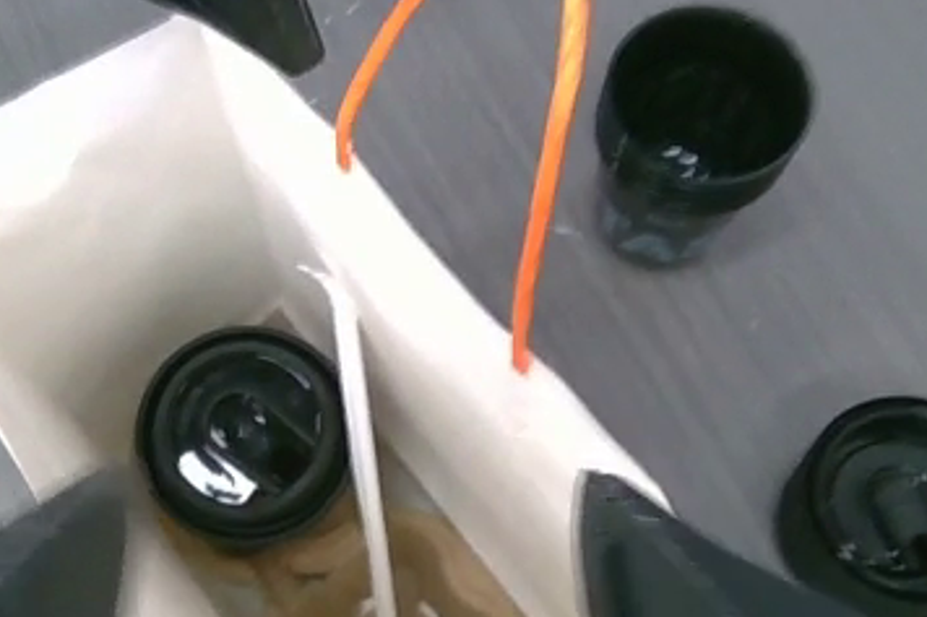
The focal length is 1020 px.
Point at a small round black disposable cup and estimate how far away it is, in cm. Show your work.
Position in the image: (706, 100)
Edge pixels: (704, 6), (704, 248)
Span in pixels = 248 − 6 = 242 px
Actual span ≈ 11.1 cm
Depth = focal length × actual span ÷ span in pixels = 1020 × 11.1 ÷ 242 = 46.8 cm
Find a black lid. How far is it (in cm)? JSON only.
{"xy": [907, 501], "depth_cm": 43.7}
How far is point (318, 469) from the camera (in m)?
0.395
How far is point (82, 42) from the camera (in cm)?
61.2
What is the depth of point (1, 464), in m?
0.532
